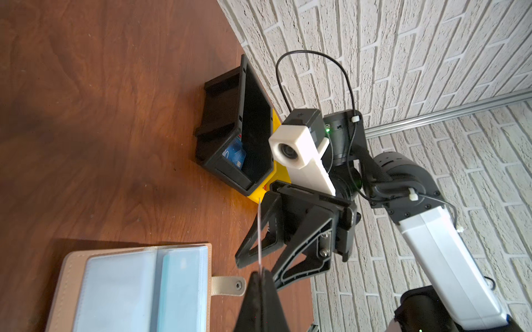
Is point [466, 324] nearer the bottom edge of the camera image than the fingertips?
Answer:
yes
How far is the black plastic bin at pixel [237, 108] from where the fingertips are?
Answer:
8.1 inches
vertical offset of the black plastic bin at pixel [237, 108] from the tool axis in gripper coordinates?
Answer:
up by 1.7 inches
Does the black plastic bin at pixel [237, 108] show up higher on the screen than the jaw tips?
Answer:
yes
